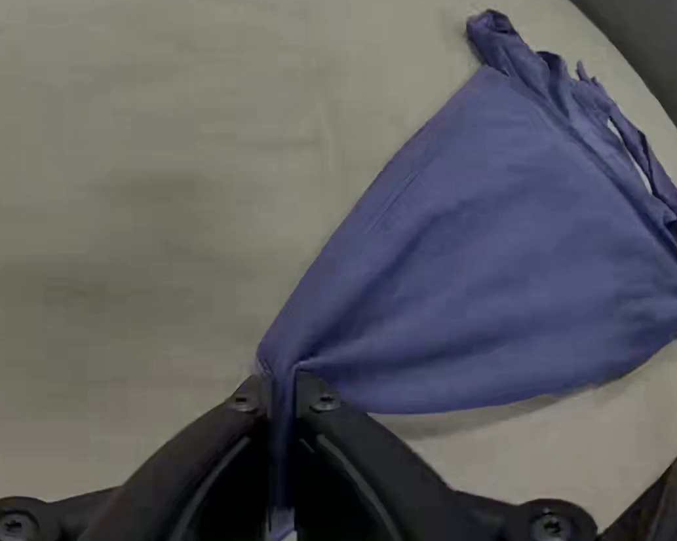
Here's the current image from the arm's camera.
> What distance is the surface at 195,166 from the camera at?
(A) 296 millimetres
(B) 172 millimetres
B
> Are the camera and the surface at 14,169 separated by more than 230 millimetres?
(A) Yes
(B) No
B
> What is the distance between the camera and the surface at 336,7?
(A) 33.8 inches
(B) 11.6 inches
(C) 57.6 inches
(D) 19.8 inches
B
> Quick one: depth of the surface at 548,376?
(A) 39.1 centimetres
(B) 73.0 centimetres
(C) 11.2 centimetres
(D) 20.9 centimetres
D
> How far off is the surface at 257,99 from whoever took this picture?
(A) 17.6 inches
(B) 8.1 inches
B
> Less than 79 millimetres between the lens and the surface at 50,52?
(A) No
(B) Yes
A
